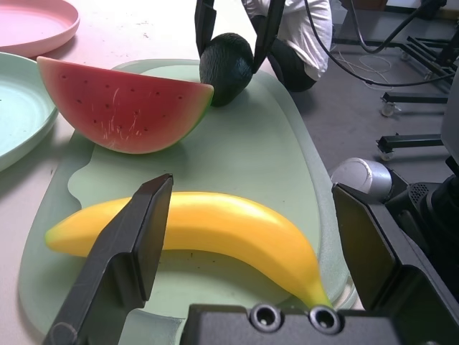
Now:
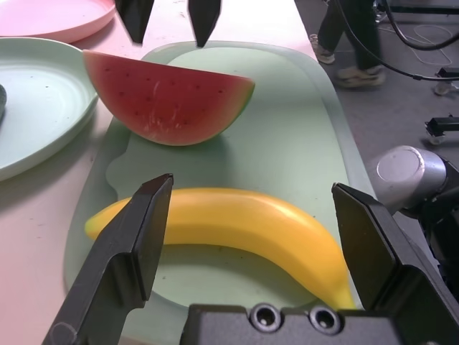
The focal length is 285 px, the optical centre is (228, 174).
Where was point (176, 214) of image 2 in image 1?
hidden
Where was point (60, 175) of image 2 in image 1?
[15, 188]
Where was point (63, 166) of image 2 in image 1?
[19, 179]
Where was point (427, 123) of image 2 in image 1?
[377, 141]
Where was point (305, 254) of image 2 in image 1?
[275, 247]
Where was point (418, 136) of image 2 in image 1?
[371, 153]
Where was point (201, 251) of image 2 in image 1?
[172, 256]
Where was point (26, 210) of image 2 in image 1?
out of view
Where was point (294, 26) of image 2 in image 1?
hidden
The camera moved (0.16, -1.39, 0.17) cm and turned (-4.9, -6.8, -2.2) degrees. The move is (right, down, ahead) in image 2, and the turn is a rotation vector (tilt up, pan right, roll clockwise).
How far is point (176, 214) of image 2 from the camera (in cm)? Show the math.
Same point in image 1: hidden, so can't triangulate
Depth by eye: about 15.7 cm
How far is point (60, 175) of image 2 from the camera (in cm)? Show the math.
Same point in image 1: (15, 188)
Lens distortion: small
Corrected for the turn = (15, 188) rotated by (4.9, 6.8, 2.2) degrees = (64, 156)
Parallax in y = 156 - 175 = -19 px
Pixels from centre = 156 - 174 = -18 px
Depth = (focal length * move down - pixels from centre * move ahead) / parallax = (285 * (-1.39) - (-18) * 0.17) / (-19) = (-396.15 - (-3.06)) / (-19) = -393.09 / (-19) = 20.7 cm
